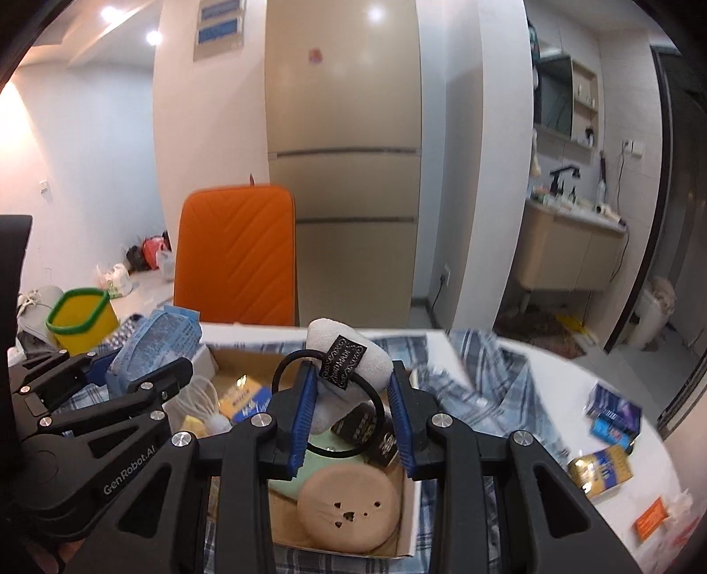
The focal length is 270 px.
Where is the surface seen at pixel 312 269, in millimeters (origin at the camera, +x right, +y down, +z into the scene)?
(-153, -66, 1012)

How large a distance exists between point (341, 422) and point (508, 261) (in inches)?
44.06

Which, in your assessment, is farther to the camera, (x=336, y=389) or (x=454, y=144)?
(x=454, y=144)

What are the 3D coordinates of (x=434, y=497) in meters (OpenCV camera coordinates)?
(0.069, 0.178, 0.173)

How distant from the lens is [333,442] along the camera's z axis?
0.221 meters

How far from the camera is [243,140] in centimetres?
120.1

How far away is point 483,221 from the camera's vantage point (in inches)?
38.62

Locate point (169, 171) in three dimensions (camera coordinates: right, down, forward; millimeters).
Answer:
(-1089, -700, 1250)

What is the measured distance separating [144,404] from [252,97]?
1.493m

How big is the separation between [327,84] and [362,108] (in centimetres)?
14.1

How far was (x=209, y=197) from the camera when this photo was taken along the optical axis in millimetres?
539

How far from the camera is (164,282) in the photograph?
203.2cm

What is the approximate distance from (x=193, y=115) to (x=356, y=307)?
1.375m

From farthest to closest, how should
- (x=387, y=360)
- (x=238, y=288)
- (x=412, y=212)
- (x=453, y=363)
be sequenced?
(x=412, y=212) → (x=238, y=288) → (x=453, y=363) → (x=387, y=360)

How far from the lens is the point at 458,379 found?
30.1 centimetres

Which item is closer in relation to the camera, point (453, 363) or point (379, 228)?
point (453, 363)

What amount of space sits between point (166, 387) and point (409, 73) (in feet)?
3.162

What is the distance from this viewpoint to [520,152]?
2.709ft

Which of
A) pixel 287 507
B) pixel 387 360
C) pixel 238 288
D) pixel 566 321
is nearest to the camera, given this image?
pixel 387 360

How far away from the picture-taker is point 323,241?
0.957m

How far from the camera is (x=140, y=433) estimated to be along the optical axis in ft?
0.216

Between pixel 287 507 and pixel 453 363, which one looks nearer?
pixel 287 507

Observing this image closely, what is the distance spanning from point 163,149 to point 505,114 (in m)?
1.751
